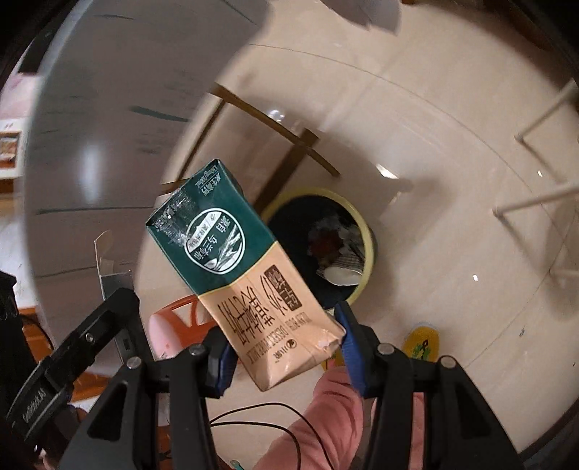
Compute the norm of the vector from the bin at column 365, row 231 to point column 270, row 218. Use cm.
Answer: 18.7 cm
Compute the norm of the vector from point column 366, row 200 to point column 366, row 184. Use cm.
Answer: 4.4 cm
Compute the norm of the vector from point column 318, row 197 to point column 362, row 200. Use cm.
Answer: 22.1 cm
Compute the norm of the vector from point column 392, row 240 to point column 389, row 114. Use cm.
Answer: 36.5 cm
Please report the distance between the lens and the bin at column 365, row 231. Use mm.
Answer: 330 mm
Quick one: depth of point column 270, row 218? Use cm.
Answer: 42.9 cm
